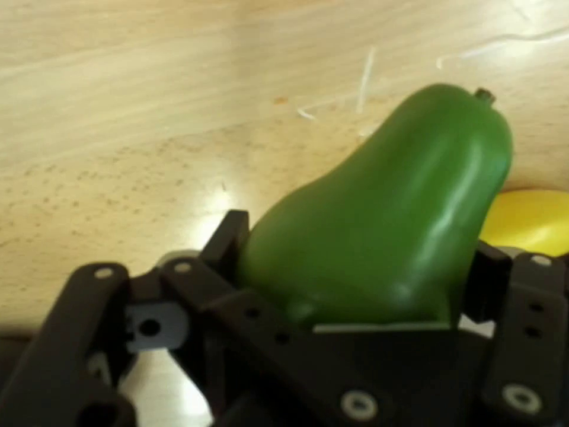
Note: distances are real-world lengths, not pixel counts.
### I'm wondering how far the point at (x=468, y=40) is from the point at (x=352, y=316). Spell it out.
fifteen centimetres

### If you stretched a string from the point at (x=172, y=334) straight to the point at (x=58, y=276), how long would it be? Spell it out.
sixteen centimetres

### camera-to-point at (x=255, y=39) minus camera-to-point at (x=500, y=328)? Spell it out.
nine centimetres

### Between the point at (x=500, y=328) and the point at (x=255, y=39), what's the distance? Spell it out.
fourteen centimetres

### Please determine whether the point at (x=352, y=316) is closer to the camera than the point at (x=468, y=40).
yep

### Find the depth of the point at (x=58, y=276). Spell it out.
twenty-four centimetres

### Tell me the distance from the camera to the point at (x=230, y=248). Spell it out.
thirteen centimetres

